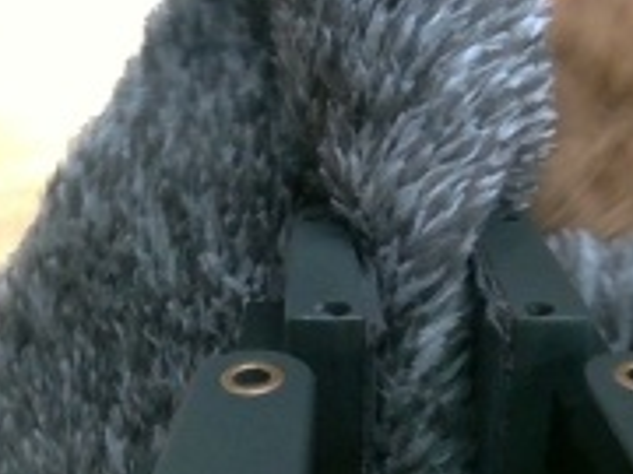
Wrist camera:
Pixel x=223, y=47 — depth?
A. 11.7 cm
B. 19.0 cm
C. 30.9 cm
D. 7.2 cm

A

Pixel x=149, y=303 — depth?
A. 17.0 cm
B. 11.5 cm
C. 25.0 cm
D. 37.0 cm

B

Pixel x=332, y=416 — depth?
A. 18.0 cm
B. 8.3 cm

B

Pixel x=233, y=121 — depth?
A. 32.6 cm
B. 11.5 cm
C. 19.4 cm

B

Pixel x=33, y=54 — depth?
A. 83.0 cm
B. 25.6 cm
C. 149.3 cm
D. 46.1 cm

B

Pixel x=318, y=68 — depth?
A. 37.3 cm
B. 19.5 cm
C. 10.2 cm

C

